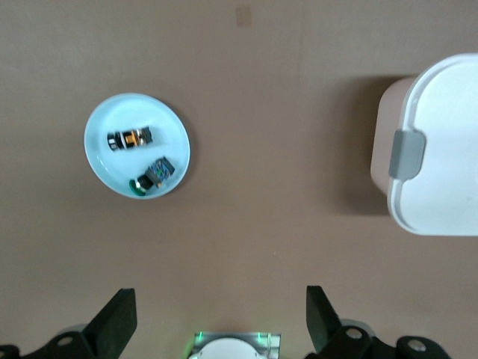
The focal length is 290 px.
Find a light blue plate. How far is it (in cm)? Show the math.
Location: (125, 111)
Opposite edges: (84, 146), (189, 146)
Size in pixels = 189 - 84 = 105 px
Physical size ≈ 18.4 cm
Distance from the camera = focal length × physical size / size in pixels = 290 × 18.4 / 105 = 50.8 cm
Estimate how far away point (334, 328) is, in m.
0.11
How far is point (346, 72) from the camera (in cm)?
48.4
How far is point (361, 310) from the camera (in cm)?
63.9
